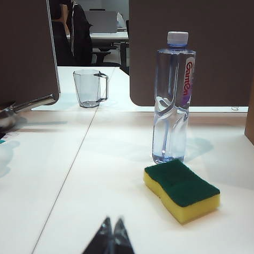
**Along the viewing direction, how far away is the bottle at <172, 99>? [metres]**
That's 0.404 metres.

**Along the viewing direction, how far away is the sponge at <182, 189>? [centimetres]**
It's roughly 35.0 centimetres from the lens.

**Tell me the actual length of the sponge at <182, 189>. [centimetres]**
It measures roughly 10.2 centimetres.

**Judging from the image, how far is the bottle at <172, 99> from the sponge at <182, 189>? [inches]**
5.8 inches

